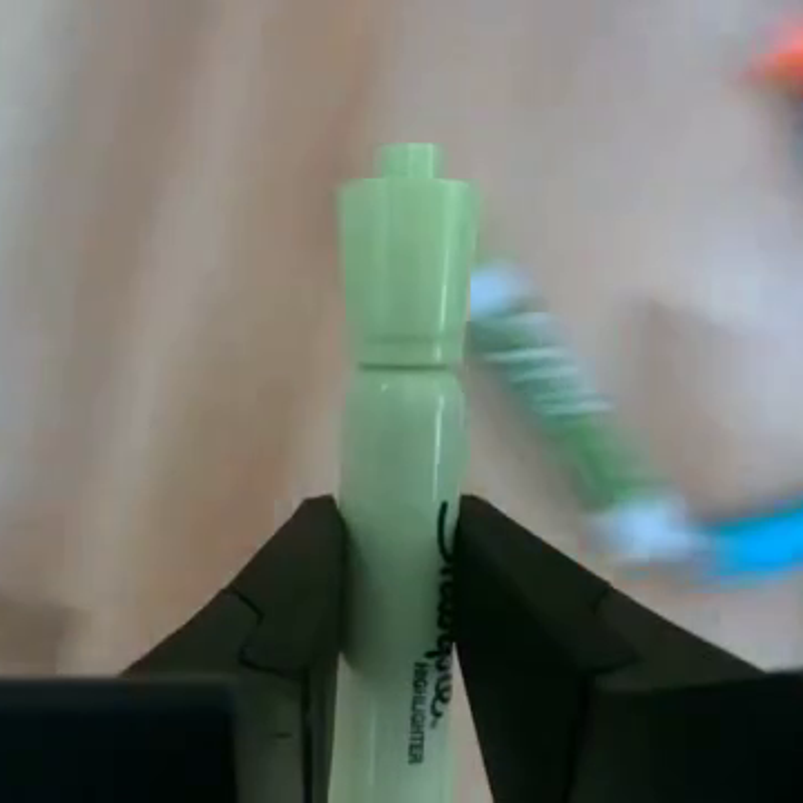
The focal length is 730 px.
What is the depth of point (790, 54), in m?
0.231
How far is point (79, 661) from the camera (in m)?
0.159
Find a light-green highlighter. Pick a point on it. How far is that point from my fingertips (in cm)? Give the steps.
Where the fingertips would meet: at (399, 535), depth ≈ 11.0 cm
Light-green highlighter: at (400, 402), depth ≈ 9.2 cm
Ahead = object depth - fingertip depth = 9.2 - 11.0 = -1.8 cm
Right of the fingertips ≈ -0.1 cm
Down from the fingertips ≈ -2.0 cm
Straight-line distance = √(ahead² + right² + down²) = √((-1.8)² + (-0.1)² + (-2.0)²) = 2.7 cm
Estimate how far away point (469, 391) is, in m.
0.191
